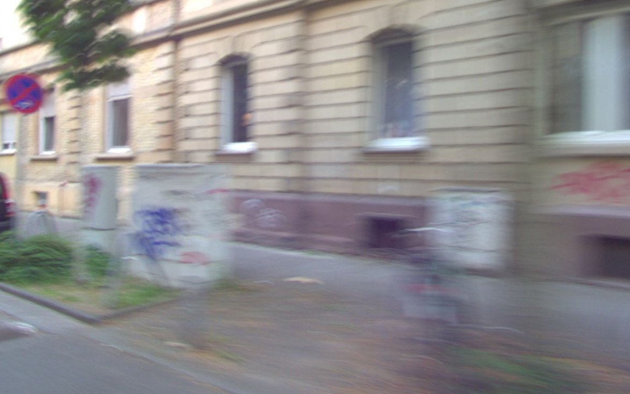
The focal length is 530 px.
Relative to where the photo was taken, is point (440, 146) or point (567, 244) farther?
point (440, 146)

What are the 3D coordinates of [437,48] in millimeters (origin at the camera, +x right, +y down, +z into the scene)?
(1768, -2106, 7823)

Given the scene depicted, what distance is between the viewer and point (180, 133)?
37.0 feet

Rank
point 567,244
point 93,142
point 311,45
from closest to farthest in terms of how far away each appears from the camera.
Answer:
point 567,244
point 311,45
point 93,142

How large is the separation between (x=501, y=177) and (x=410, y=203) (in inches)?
52.4

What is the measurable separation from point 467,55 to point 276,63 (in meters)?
3.38

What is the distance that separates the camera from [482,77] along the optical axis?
24.5ft

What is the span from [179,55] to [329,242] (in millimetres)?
5400

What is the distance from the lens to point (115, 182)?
8058 mm

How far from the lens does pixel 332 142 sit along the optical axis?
8.99 metres

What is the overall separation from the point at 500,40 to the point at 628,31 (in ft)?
4.84

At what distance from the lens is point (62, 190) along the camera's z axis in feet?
45.6

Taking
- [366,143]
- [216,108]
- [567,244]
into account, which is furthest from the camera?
[216,108]

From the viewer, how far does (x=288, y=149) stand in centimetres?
929

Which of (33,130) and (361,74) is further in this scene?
(33,130)

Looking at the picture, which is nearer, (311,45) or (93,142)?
(311,45)

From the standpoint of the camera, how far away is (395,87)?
8930mm

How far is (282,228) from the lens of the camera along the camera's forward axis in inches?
368

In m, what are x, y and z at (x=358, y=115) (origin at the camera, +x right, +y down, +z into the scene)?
(0.69, -1.28, 8.62)

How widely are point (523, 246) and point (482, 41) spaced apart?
273cm

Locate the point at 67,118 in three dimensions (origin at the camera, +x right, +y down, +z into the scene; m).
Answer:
(-6.68, -2.06, 13.77)

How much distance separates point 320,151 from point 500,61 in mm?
3172

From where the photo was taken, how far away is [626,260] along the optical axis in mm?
6651
